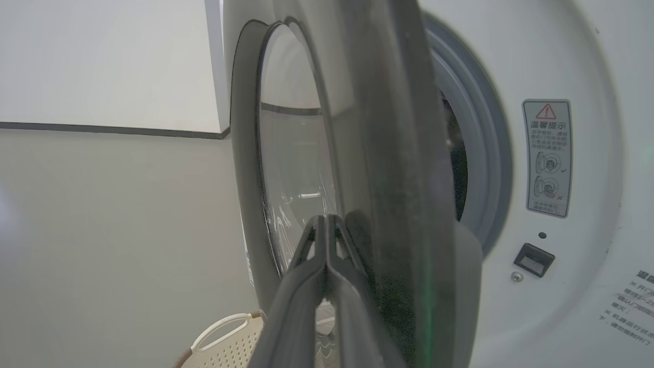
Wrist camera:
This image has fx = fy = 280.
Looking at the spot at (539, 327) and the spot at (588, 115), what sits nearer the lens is the spot at (588, 115).
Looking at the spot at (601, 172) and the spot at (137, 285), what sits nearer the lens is the spot at (601, 172).
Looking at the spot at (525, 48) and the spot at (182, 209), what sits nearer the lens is the spot at (525, 48).
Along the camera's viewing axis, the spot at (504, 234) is 20.8 centimeters out.
